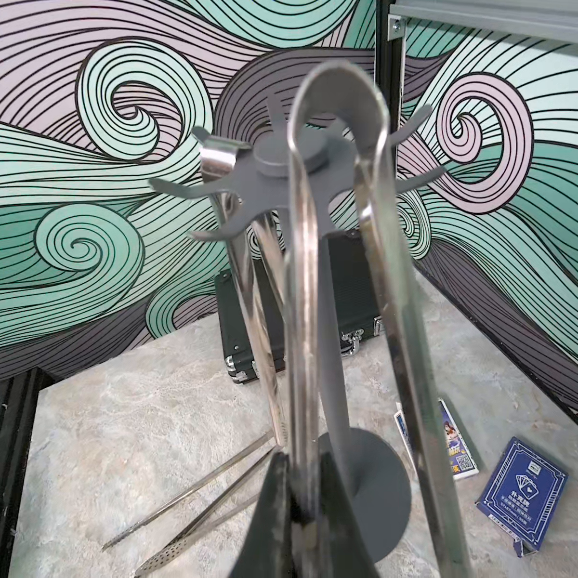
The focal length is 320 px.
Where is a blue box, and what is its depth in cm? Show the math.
Location: (517, 502)
Endpoints: (505, 531), (544, 458)
Apparent size = sqrt((544 - 505)**2 + (531 - 458)**2) = 83 px
Real size ~ 9.6 cm
Depth = focal length * real size / apparent size = 320 * 9.6 / 83 = 37.0 cm
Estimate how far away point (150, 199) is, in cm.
52.6
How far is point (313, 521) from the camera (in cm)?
7.6
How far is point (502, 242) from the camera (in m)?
0.467
